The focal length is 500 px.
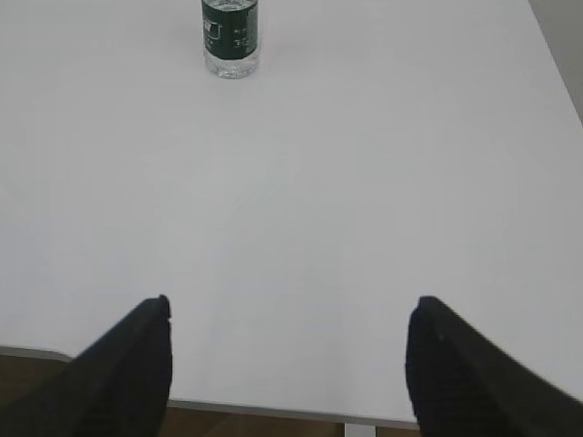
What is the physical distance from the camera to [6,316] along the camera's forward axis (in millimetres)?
355

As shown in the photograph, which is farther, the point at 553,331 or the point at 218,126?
the point at 218,126

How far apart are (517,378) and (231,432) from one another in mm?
1015

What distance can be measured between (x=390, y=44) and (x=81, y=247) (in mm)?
413

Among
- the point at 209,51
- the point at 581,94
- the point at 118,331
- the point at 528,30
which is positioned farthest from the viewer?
the point at 581,94

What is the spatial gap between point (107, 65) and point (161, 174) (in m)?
0.167

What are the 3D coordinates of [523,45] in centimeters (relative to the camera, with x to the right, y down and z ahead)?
(28.1, -21.0, 61.0)

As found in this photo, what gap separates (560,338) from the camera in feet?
1.239

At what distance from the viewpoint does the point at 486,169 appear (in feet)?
1.569

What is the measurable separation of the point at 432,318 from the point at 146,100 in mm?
455

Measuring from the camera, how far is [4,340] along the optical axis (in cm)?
34.5

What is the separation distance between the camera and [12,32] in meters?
0.546

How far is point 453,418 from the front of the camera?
9.3cm

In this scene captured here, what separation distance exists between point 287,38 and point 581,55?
49.9 centimetres

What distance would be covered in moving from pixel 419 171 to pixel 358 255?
0.117 metres

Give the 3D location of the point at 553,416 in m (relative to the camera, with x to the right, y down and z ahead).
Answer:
(0.037, 0.028, 0.071)

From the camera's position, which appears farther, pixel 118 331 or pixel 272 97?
pixel 272 97

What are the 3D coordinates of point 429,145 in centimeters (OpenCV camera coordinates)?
(13.5, -7.2, 49.3)

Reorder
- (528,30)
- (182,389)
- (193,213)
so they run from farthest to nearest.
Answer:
1. (528,30)
2. (193,213)
3. (182,389)

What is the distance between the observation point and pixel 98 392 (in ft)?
0.257

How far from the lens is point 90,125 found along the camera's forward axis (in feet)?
1.552

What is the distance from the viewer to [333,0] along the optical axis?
0.640 meters

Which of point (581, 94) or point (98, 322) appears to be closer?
point (98, 322)
